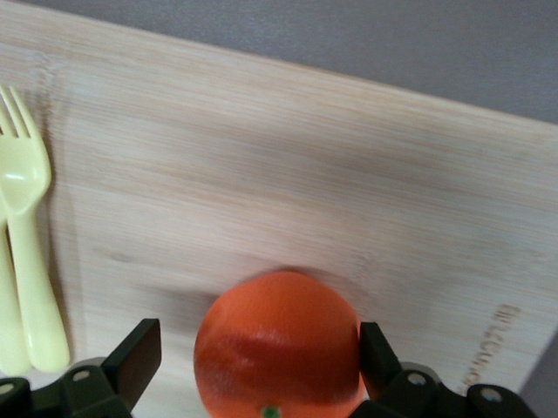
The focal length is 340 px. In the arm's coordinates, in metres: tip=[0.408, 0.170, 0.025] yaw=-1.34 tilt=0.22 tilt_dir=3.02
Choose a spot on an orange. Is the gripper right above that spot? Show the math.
Orange: at (275, 350)
Going straight down, the gripper lands at: (260, 340)
Gap right in the image: about 0.011 m
Gap up in the image: about 0.020 m, after correcting for the viewing angle (in raw pixels, the point is below the landing spot)
Image right, in the arm's axes = (cos(yaw), sin(yaw)) = (cos(-1.34), sin(-1.34)) = (0.229, -0.973)
Image up, in the arm's axes = (-sin(yaw), cos(yaw)) = (0.973, 0.229)
Move = gap right * image right + gap up * image up = 0.011 * (0.229, -0.973) + 0.020 * (0.973, 0.229) = (0.022, -0.006) m
Target = tip + move = (0.408, 0.170) + (0.022, -0.006) = (0.430, 0.164) m
Distance to move = sqrt(0.022^2 + (-0.006)^2) = 0.023 m
Lined up (within 0.02 m)? 0.023 >= 0.02, so no
